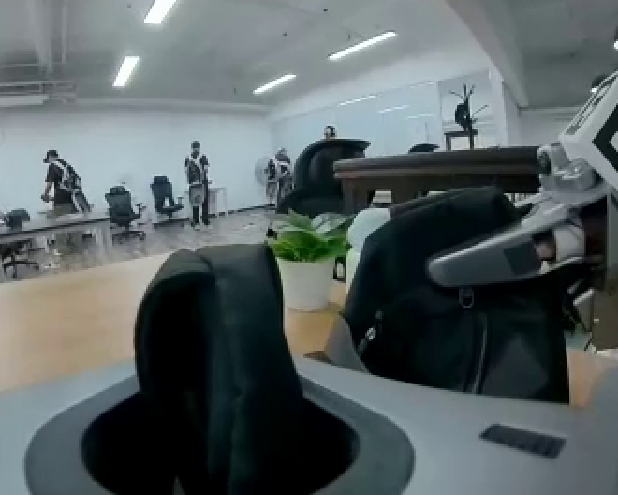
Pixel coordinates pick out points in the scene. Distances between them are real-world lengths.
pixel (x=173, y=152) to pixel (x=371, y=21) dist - 5.11 meters.
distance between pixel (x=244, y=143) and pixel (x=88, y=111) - 3.74 meters.
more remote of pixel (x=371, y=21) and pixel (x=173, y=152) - Pixel (x=173, y=152).
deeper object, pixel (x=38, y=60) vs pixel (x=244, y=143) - Pixel (x=244, y=143).
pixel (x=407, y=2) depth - 3.98 meters.
